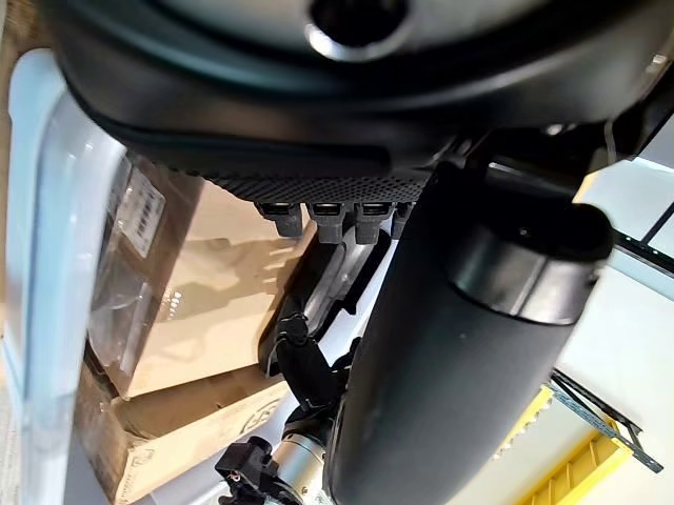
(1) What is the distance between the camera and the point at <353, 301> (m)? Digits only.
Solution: 0.492
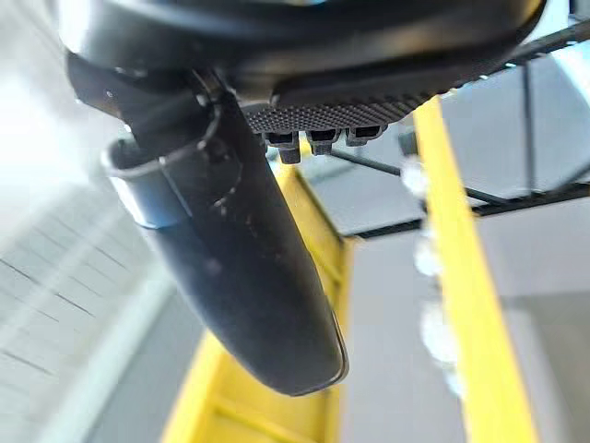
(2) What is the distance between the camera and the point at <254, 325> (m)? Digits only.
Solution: 0.078
